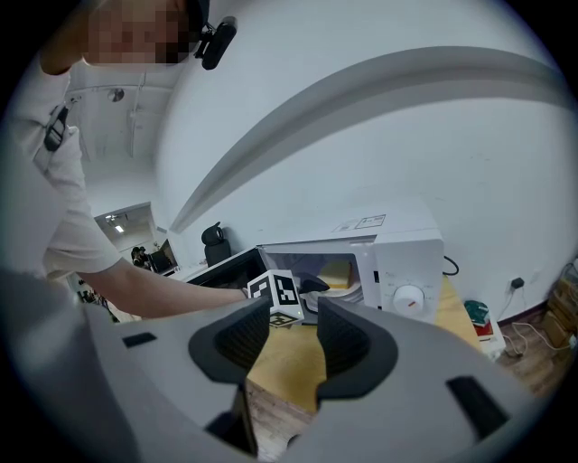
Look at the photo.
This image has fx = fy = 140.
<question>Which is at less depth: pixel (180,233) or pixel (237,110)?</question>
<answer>pixel (237,110)</answer>
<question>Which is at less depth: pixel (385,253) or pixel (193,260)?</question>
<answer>pixel (385,253)</answer>
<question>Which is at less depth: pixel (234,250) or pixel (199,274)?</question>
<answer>pixel (199,274)</answer>
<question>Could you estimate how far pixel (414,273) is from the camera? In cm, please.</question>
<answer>about 12.3 cm</answer>
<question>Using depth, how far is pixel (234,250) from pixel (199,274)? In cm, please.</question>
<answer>about 97.3 cm</answer>
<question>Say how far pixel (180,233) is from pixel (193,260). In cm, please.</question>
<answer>about 60.5 cm</answer>
